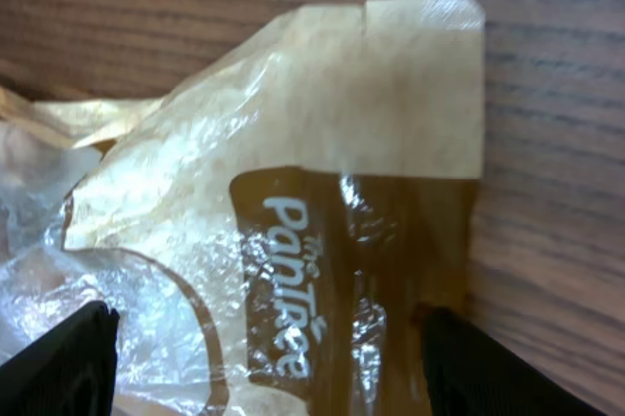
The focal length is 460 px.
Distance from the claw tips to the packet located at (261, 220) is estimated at 4.3 centimetres.
